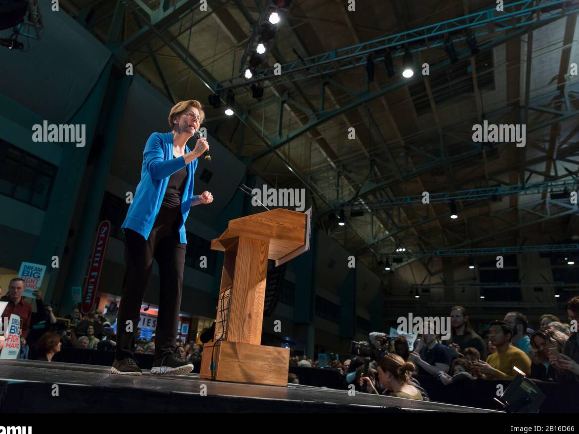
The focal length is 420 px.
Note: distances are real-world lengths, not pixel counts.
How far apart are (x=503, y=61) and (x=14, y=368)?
1528 centimetres

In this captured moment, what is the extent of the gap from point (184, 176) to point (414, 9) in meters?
10.8

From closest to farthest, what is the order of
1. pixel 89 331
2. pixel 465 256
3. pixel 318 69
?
pixel 89 331 → pixel 318 69 → pixel 465 256

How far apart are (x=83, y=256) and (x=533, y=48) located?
46.3ft

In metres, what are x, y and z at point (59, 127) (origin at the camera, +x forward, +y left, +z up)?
(10.20, 5.72, 2.24)

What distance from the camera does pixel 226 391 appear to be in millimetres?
1191

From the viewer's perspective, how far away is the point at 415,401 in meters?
1.79

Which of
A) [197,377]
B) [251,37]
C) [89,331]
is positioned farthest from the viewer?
[251,37]

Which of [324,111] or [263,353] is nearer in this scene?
[263,353]

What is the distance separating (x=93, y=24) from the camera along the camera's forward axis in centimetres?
1098

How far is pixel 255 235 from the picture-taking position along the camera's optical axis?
2617 millimetres

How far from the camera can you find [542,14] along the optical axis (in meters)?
10.1

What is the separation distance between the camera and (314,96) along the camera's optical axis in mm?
14071

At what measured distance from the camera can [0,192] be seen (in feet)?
30.0

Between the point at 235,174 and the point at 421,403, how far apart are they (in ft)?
44.5

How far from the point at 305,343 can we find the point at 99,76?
13.6 metres

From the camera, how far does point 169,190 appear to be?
2071 mm

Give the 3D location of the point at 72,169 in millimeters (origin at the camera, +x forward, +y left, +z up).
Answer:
(9940, 5269, 1150)

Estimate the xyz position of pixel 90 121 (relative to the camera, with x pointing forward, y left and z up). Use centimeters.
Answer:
(1003, 486, 233)

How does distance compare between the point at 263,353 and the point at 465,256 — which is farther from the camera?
the point at 465,256

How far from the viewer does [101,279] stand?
423 inches

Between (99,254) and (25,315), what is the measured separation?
228 inches

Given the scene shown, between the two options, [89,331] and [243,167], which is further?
[243,167]
